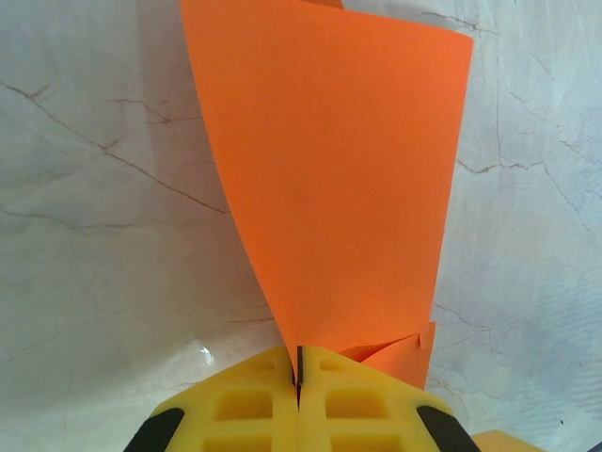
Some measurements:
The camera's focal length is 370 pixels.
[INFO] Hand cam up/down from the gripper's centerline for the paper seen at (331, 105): up
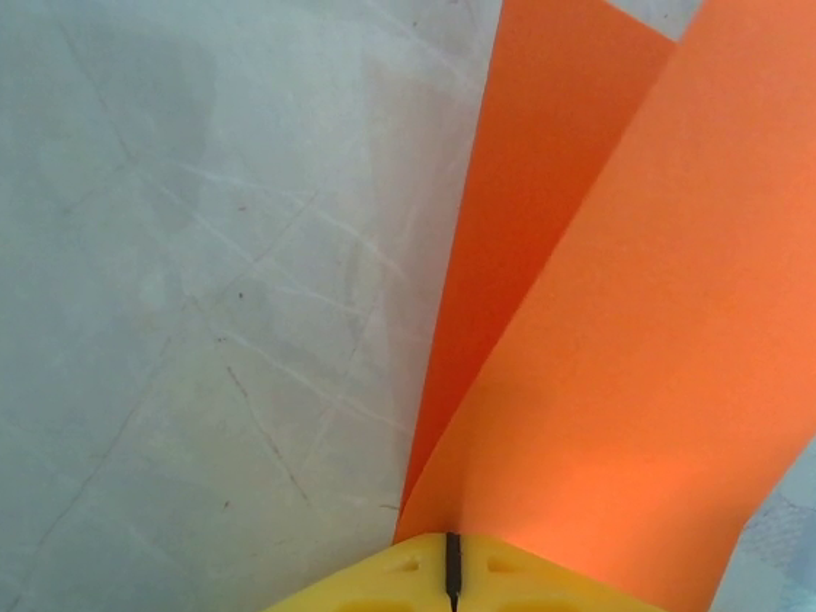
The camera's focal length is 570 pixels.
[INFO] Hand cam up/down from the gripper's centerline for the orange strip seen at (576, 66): up
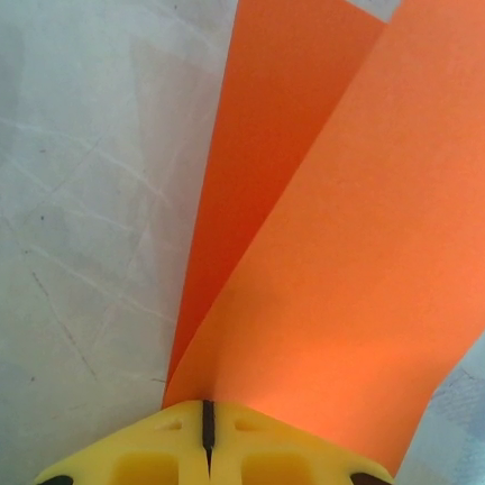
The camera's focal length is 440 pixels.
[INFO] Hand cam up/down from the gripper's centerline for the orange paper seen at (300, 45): up
